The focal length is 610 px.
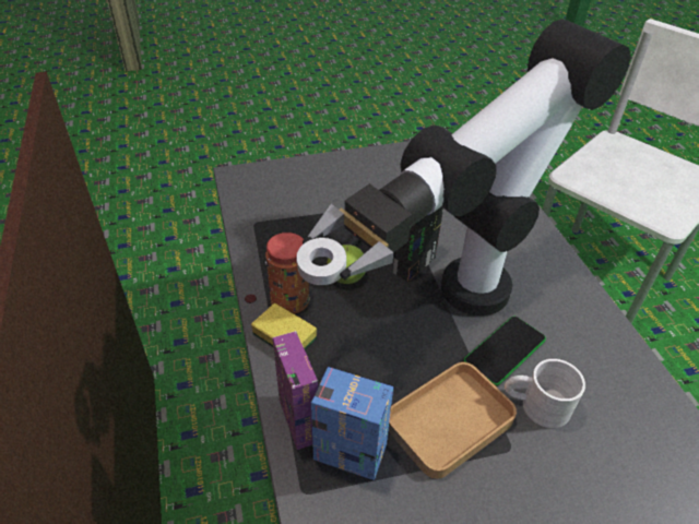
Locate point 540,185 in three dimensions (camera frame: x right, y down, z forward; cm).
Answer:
(83.9, -33.9, 266.4)

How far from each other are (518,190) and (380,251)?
289mm

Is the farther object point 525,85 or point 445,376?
point 445,376

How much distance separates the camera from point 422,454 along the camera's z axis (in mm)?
902

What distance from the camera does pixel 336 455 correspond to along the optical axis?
863 mm

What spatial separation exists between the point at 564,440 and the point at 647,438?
0.130 meters

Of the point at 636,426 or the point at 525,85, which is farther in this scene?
the point at 636,426

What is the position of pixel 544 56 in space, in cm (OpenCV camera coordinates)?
(28.7, -30.3, 89.0)

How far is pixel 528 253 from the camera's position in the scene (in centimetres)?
122.7

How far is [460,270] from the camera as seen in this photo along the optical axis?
1102mm

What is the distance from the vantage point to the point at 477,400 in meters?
0.972

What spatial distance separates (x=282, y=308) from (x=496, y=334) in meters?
0.379

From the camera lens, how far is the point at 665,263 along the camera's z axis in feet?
7.611

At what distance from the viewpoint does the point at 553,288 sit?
115.8cm

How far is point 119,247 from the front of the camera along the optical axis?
232.5cm

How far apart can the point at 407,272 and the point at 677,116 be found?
1328mm

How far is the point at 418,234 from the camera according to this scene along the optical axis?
42.91 inches

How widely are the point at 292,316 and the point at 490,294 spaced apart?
360mm

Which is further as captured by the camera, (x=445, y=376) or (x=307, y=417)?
(x=445, y=376)

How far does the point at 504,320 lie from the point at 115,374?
0.836 m

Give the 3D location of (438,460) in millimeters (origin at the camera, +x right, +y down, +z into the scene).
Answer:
(132, 293, 896)
